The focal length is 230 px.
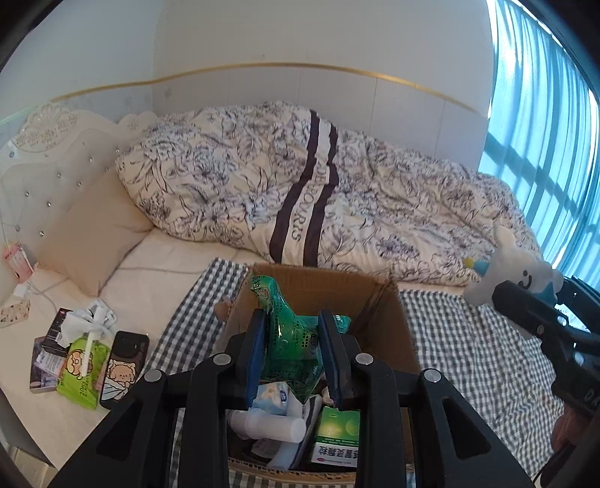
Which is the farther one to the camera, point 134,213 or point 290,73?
point 290,73

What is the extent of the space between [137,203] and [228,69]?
91.8 cm

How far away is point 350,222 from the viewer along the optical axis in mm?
600

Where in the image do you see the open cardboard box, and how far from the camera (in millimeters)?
[379,323], 340 millimeters

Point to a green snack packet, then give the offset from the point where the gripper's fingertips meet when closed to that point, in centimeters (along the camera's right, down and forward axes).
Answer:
[288,338], offset (-0.1, 0.4, -2.5)

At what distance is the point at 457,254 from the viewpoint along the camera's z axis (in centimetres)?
51.4

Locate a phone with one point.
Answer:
[126, 364]

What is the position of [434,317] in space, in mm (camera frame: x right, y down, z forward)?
(328, 135, 442)

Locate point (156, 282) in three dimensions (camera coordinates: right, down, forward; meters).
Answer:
(-0.316, 0.059, 0.477)

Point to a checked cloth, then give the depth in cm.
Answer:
[469,349], 36.2 cm

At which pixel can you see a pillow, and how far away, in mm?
[93, 229], 482 mm

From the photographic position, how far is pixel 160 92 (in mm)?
995

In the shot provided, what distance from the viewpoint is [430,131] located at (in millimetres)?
930

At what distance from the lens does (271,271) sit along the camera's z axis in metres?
0.335

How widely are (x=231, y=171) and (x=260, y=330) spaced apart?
67.1 centimetres

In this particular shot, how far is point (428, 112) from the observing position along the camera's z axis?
870 millimetres

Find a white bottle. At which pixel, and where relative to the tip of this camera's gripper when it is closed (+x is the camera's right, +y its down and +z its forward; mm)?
[268,426], offset (-25, 154, 77)

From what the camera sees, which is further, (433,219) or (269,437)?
(433,219)

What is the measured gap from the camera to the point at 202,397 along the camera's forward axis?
0.186 ft

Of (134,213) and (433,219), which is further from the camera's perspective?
(433,219)

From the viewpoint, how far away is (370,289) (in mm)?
342

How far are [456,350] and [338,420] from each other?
33.2 centimetres

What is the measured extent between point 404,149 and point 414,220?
1.217ft
